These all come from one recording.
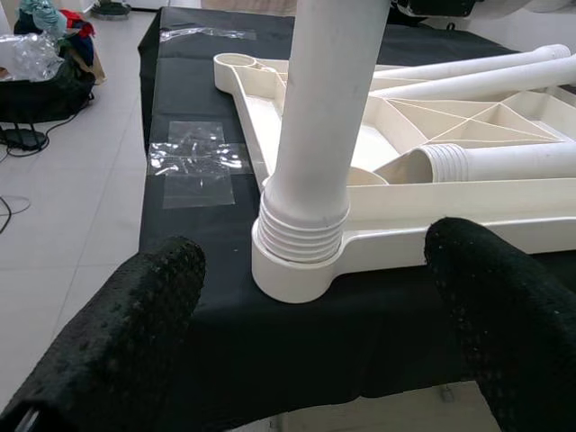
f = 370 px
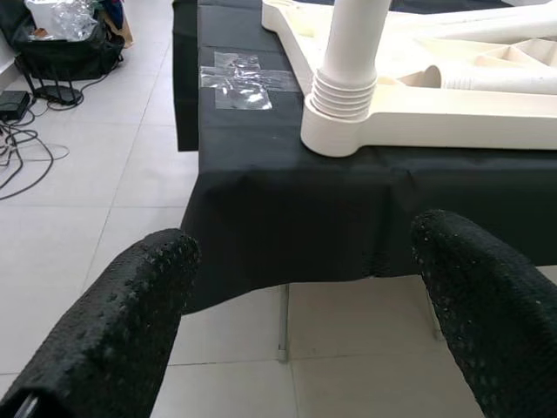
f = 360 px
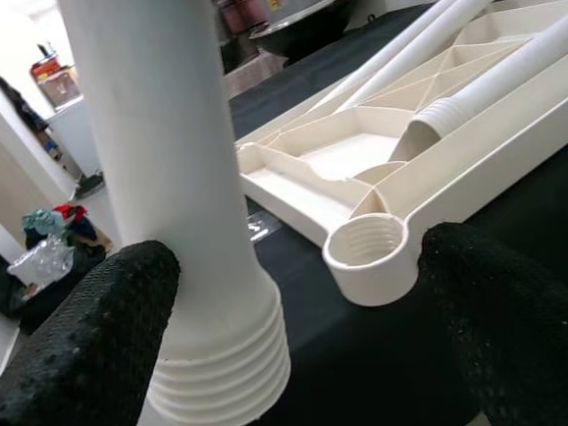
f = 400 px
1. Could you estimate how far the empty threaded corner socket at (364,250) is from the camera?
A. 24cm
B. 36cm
A.
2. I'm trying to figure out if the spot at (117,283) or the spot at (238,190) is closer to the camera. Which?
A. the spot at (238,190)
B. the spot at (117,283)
B.
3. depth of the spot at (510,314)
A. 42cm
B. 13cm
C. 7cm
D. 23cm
C.
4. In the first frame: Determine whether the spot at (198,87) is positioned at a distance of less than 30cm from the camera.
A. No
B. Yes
A.
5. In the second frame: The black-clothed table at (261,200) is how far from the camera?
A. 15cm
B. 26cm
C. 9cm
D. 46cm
B.
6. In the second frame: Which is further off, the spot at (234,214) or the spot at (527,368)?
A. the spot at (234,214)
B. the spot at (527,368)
A.
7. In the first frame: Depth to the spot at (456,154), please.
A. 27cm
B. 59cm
A.
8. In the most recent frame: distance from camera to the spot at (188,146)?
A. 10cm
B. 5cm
A.
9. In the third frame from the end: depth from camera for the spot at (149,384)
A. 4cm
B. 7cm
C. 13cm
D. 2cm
B.
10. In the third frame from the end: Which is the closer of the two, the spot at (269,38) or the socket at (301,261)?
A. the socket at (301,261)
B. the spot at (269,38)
A.
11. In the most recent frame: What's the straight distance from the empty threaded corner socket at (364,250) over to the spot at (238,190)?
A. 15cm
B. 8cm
A.
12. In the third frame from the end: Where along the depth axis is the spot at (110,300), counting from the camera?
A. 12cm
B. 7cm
B.
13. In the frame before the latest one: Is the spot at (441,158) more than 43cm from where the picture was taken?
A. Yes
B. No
B.
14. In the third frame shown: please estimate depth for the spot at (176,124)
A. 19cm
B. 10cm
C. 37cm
B.
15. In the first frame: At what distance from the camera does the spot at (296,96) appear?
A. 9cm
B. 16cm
B.
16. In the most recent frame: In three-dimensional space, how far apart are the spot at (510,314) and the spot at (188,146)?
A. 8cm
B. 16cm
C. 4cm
A.
